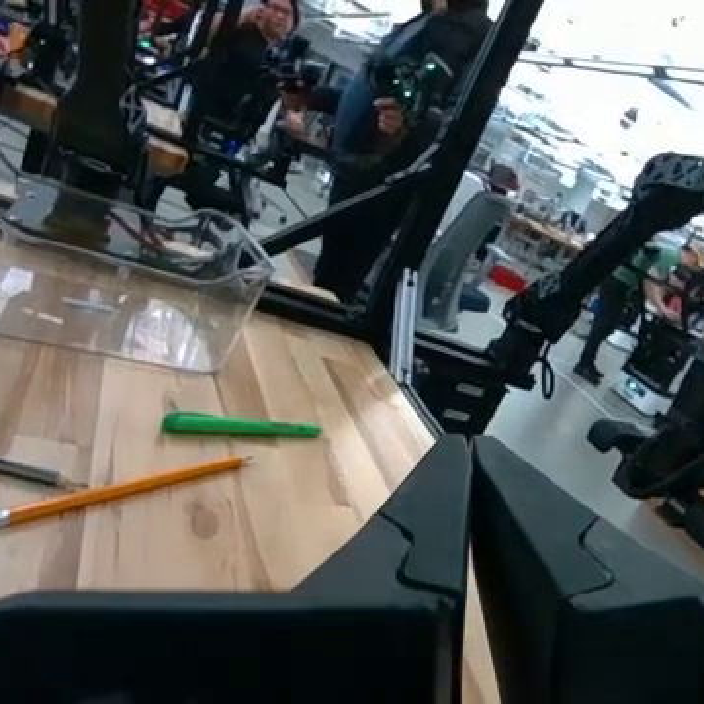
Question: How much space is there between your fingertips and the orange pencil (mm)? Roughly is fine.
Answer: 318 mm

